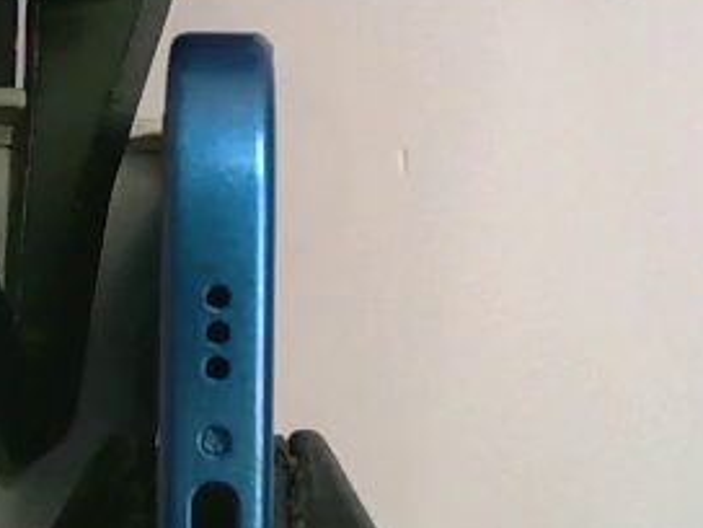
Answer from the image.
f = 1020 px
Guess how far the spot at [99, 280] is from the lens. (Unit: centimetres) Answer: 13.8 centimetres
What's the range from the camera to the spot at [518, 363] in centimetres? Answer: 46.5 centimetres
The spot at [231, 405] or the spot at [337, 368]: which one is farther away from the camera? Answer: the spot at [337, 368]
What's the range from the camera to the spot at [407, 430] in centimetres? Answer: 48.1 centimetres
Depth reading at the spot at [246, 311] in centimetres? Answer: 7.5 centimetres
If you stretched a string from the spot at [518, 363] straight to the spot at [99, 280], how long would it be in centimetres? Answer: 34.6 centimetres
